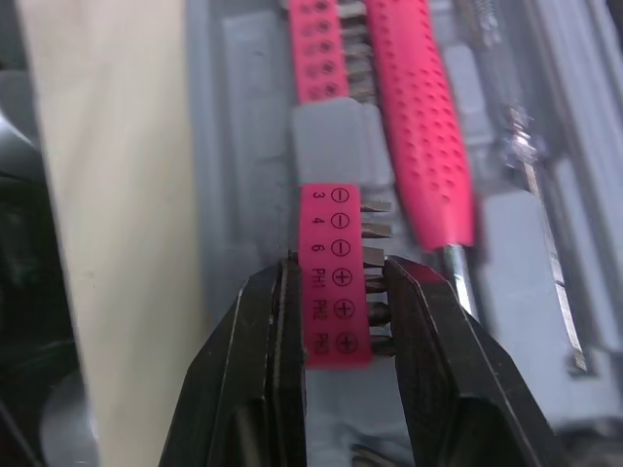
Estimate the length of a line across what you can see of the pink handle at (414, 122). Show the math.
True span ≈ 2.0 cm
Endpoints: (387, 128), (456, 114)
Span in the image = √((456 − 387)² + (128 − 114)²) = 70 px
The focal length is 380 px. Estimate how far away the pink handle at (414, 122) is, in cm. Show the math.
Depth = focal length × true span / span in the image = 380 × 2.0 / 70 = 10.9 cm
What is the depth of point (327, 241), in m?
0.095
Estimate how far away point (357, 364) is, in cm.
8.8
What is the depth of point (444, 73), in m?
0.117
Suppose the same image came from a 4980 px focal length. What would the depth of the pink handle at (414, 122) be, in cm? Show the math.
Depth = focal length × true span / span in the image = 4980 × 2.0 / 70 = 142.3 cm
